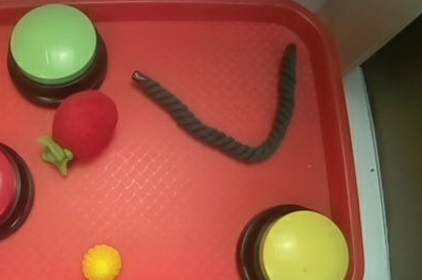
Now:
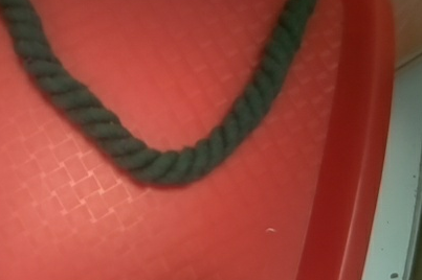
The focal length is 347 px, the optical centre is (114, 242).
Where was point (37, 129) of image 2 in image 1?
[197, 154]
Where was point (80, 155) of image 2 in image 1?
[219, 159]
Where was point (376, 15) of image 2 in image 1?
[326, 53]
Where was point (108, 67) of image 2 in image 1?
[217, 118]
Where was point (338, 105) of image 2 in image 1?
[320, 101]
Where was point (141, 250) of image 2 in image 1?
[258, 192]
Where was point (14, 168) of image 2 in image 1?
[194, 174]
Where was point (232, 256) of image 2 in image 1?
[297, 182]
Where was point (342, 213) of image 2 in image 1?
[338, 149]
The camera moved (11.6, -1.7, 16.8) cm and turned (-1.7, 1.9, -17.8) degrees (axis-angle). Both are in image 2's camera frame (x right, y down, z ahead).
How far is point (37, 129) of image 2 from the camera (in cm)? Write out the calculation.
Same point in image 1: (197, 154)
Lens distortion: small
With the camera's turn undone = (197, 154) rotated by (1.7, -1.9, 17.8) degrees = (210, 172)
Disparity in x = 210 - 37 = 173 px
Pixels from centre = 210 - 114 = 96 px
Depth = (focal length * move right - pixels from centre * move ahead) / disparity = (347 * 11.6 - 96 * 16.8) / 173 = (4025.2 - 1612.8) / 173 = 2412.4 / 173 = 13.9 cm
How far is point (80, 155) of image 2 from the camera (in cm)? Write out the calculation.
Same point in image 1: (219, 159)
Lens distortion: small
With the camera's turn undone = (219, 159) rotated by (1.7, -1.9, 17.8) degrees = (229, 183)
Disparity in x = 229 - 80 = 149 px
Pixels from centre = 229 - 114 = 115 px
Depth = (focal length * move right - pixels from centre * move ahead) / disparity = (347 * 11.6 - 115 * 16.8) / 149 = (4025.2 - 1932) / 149 = 2093.2 / 149 = 14.0 cm
